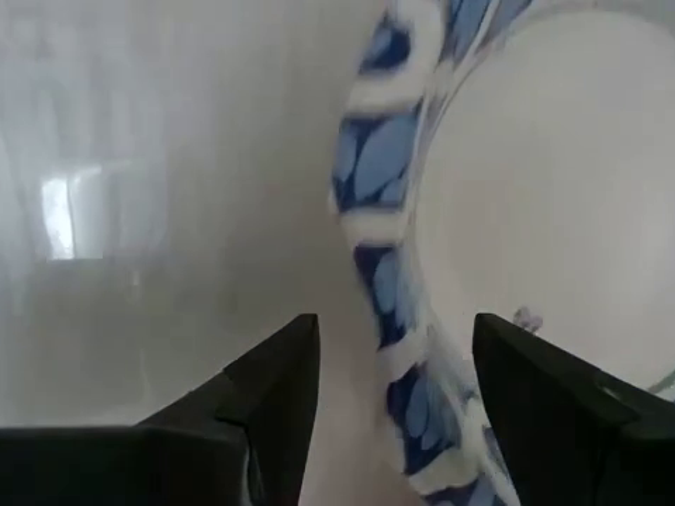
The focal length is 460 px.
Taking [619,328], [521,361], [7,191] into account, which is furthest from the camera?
[619,328]

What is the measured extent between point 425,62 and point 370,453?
133 mm

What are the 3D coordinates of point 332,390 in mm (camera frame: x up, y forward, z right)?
(-48, 160, -2)

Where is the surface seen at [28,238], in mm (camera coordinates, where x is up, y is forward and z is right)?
(4, 130, -87)

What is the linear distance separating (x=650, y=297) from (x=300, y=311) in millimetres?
138

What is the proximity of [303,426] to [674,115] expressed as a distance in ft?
0.582

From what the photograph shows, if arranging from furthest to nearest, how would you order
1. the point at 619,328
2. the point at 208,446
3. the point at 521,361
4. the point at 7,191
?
the point at 619,328 → the point at 7,191 → the point at 521,361 → the point at 208,446

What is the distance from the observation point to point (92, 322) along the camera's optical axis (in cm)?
13.7

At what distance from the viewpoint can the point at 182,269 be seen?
14.3 cm

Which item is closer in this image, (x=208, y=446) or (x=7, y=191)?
(x=208, y=446)

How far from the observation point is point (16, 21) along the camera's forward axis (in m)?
0.127

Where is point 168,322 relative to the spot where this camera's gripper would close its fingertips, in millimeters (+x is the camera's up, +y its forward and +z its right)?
(-2, 34, -67)

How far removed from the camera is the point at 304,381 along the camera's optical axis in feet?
0.284

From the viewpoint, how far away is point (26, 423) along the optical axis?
0.134 metres

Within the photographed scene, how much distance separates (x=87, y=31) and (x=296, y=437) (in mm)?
126

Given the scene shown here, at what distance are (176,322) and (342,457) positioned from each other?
76 millimetres

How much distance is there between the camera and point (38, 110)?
129 mm

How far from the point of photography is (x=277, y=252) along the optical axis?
0.151 m

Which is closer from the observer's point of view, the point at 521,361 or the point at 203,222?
the point at 521,361

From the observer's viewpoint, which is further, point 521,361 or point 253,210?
point 253,210

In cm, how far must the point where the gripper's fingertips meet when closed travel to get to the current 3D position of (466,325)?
5.4

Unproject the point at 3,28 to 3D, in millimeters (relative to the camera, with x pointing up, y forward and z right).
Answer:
(61, 126, -90)

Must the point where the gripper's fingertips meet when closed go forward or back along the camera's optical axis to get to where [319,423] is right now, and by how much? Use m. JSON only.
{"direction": "forward", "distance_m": 0.050}

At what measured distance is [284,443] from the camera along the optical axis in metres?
0.074

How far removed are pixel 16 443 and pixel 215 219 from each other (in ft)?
0.371

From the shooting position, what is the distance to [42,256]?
5.18 inches

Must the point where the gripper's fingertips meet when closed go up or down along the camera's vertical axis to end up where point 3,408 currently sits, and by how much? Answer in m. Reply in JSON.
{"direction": "down", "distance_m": 0.024}
